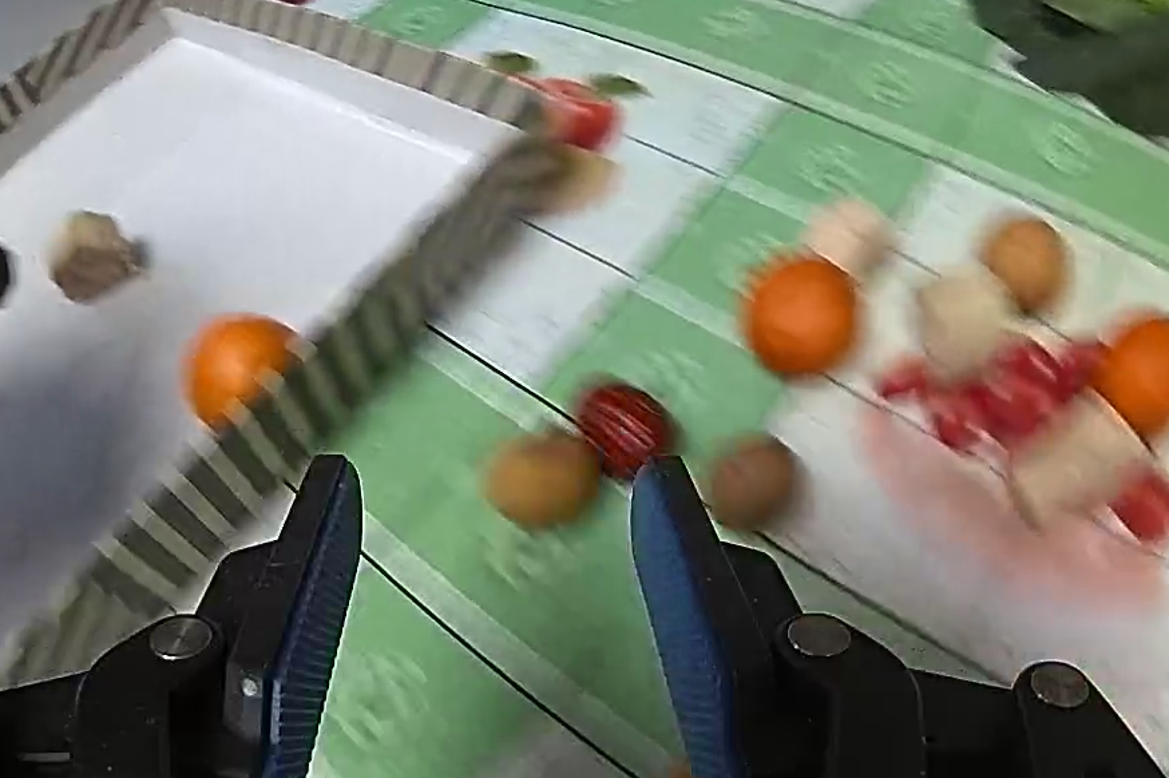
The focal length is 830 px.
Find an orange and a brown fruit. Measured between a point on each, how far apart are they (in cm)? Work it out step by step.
Orange: at (242, 350), depth ≈ 19.9 cm
Brown fruit: at (546, 477), depth ≈ 17.6 cm
Offset in the image plane ≈ 7.8 cm
Depth offset = 19.9 - 17.6 = 2.3 cm
Total distance = sqrt(offset in the image plane^2 + depth offset^2) = sqrt(7.8^2 + 2.3^2) = 8.1 cm
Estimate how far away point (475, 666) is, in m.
0.167
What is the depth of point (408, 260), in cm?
21.0
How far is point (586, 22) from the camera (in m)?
0.324
